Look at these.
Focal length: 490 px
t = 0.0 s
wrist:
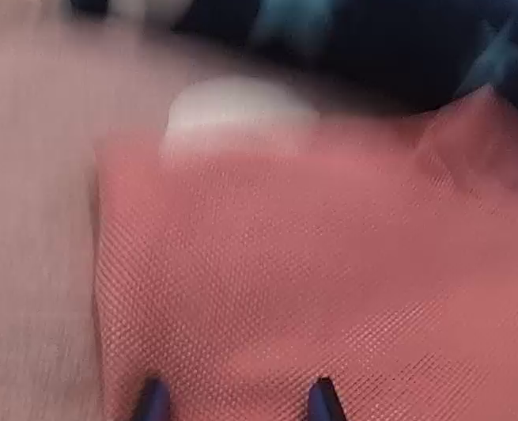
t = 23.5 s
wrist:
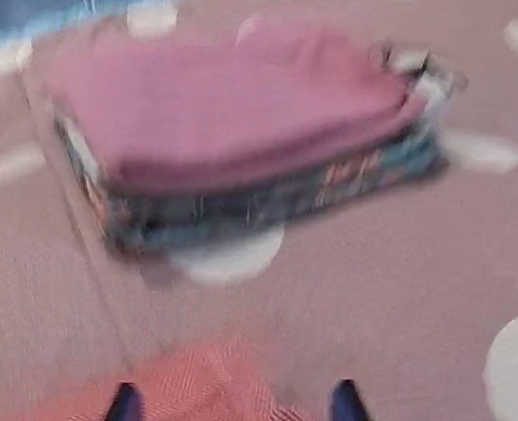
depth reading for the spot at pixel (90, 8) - 68.2 centimeters.
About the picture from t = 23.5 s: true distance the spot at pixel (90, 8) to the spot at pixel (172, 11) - 16.5 centimeters.
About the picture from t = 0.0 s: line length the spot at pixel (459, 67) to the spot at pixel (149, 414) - 18.7 centimeters.
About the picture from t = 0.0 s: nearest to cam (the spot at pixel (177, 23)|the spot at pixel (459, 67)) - The spot at pixel (459, 67).
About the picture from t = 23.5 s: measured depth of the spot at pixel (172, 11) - 61.5 centimeters.
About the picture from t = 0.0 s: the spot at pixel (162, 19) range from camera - 24.4 centimeters.
